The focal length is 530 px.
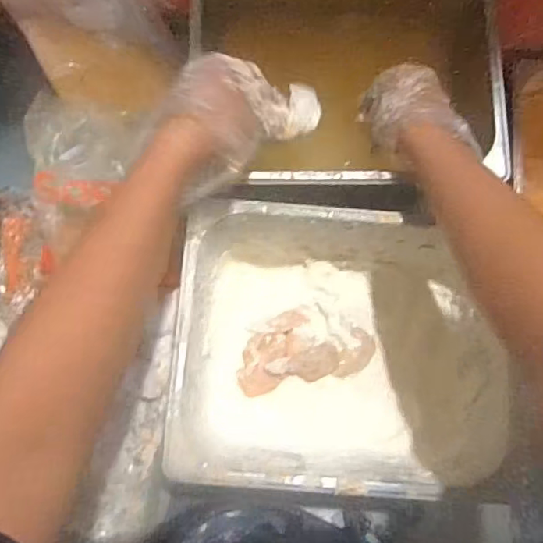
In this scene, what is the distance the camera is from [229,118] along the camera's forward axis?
438mm

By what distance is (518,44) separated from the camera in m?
0.769

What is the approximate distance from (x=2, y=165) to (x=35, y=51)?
15.1 cm

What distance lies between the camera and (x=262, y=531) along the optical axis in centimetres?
50.7

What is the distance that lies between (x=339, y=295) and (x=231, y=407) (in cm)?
18.5

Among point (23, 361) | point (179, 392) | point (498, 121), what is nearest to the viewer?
point (23, 361)

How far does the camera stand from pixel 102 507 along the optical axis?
614 millimetres

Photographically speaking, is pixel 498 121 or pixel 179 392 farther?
pixel 498 121

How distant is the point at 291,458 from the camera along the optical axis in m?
0.542

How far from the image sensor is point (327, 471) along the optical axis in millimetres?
511

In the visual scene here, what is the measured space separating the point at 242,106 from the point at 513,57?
52.7cm

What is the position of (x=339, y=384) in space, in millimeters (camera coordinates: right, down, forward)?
(80, 132, 626)

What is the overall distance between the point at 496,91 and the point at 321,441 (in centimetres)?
43.2

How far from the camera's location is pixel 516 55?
0.780 meters

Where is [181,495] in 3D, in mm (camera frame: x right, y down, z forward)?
(-97, 240, 572)

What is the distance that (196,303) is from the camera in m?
0.538

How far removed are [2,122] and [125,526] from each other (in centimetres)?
52.4

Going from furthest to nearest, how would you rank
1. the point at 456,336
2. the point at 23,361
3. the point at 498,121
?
the point at 456,336 → the point at 498,121 → the point at 23,361

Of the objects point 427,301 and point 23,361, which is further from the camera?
point 427,301

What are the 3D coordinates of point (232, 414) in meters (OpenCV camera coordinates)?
(-0.046, 0.169, 0.630)

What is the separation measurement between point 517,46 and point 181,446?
71.1 cm

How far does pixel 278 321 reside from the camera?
63.7cm
